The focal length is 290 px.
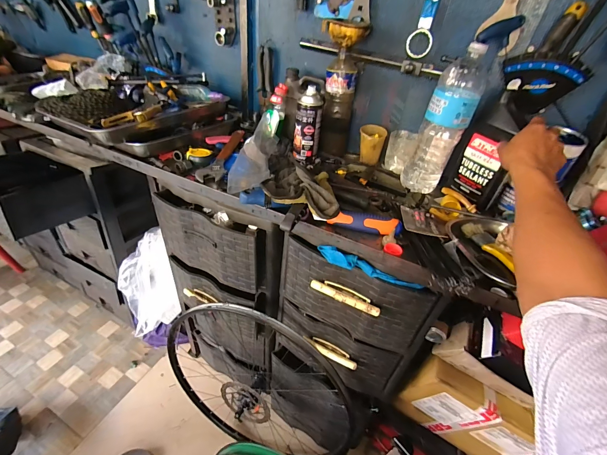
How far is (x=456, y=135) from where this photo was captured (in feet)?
2.029

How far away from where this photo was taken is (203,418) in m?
0.984

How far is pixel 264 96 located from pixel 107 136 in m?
0.447

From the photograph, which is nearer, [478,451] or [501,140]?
[501,140]

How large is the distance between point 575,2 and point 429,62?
246 millimetres

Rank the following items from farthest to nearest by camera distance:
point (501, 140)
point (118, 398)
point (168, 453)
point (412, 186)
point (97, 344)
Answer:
point (97, 344) → point (118, 398) → point (168, 453) → point (412, 186) → point (501, 140)

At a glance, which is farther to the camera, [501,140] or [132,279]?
[132,279]

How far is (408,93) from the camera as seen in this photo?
0.711m

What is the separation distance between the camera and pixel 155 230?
0.931 meters

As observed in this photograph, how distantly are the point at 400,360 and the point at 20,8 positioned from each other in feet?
5.875

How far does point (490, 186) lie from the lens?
1.998 feet

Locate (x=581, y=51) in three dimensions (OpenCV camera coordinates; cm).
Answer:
(50.3, -31.8, 51.6)

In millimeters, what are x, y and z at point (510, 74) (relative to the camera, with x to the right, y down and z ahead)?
(426, -315, 586)

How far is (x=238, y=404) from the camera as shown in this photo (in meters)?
0.798

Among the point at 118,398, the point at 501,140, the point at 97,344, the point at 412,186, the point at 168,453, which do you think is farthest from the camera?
the point at 97,344

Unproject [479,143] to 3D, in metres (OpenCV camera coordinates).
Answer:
(0.374, -0.179, 0.607)

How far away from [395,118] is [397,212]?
0.312 metres

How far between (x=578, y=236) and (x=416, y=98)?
50.9 cm

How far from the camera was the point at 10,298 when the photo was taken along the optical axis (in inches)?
52.58

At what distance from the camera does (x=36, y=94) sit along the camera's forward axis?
0.911 meters

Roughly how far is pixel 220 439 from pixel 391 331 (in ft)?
2.519

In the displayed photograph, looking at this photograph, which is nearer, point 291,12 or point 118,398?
point 291,12

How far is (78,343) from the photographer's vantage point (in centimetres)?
118.0
